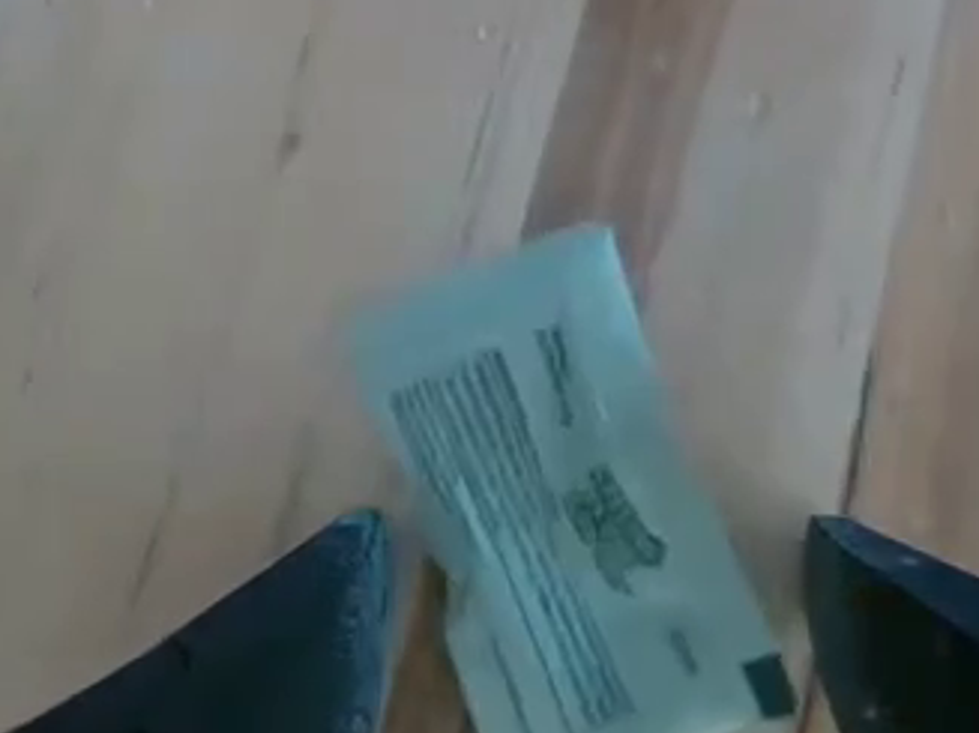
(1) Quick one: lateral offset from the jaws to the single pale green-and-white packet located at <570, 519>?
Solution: Left by 0.004 metres
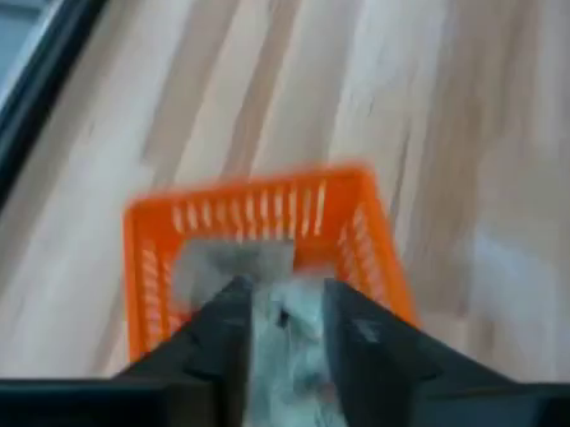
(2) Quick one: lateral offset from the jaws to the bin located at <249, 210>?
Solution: Left by 0.014 metres
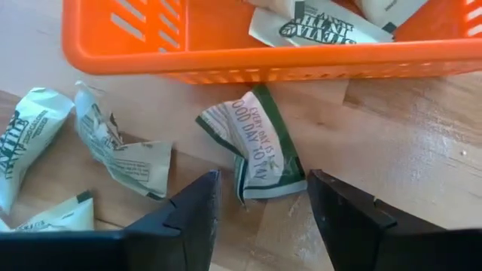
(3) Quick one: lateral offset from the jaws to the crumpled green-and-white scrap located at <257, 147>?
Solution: Left by 0.004 metres
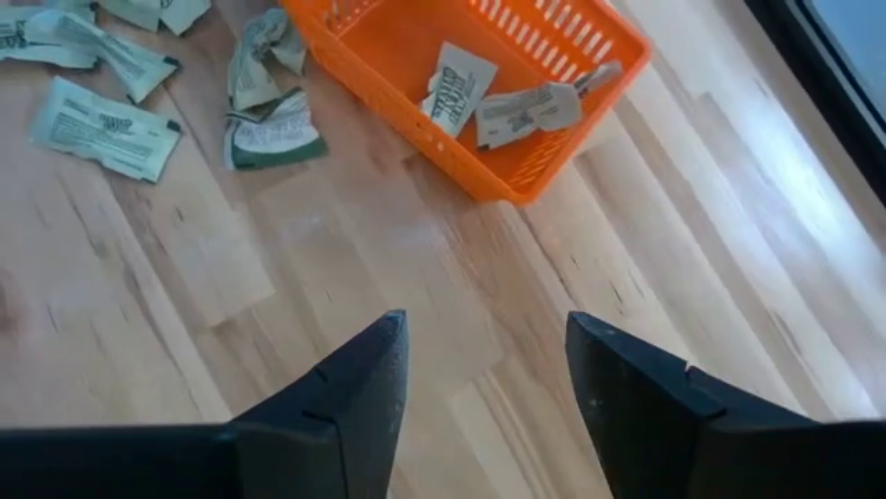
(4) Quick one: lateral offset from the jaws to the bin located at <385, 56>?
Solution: Left by 0.046 metres
